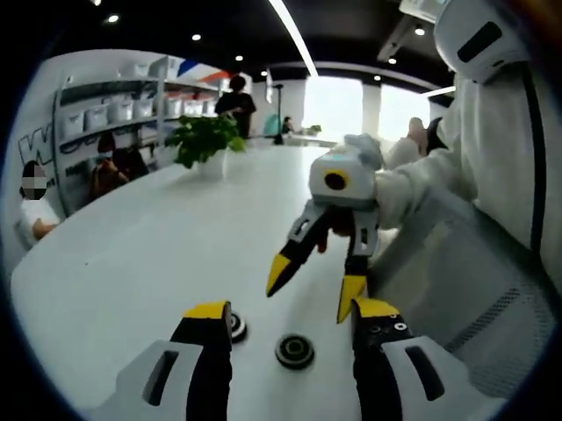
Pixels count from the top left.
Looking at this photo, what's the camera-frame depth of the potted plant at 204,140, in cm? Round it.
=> Somewhere near 65 cm.
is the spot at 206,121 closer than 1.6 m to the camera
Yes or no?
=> Yes
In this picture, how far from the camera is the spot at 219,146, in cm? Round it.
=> 69 cm, roughly.
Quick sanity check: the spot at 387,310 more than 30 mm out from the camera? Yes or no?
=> Yes
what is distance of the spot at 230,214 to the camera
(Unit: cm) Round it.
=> Its depth is about 48 cm.
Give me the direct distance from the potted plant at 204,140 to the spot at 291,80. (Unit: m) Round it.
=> I get 4.90 m.
